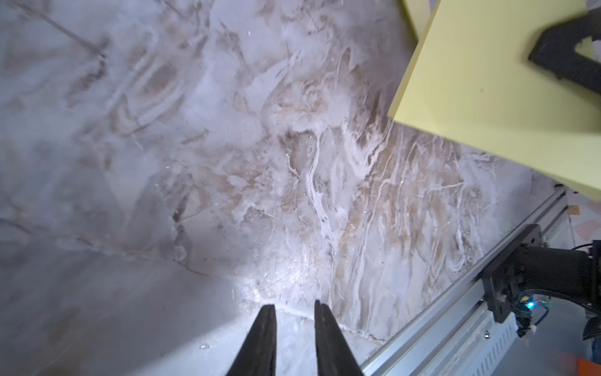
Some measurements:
Figure out the depth difference between point (492, 221) and the closer point (413, 179)
Options: 13 cm | 8 cm | 22 cm
-> 8 cm
Point (418, 241) closer than 10 cm to the lens?
Options: No | Yes
-> No
Is the separation between point (359, 112) and the camera under 25 cm?
Options: Yes | No
-> Yes
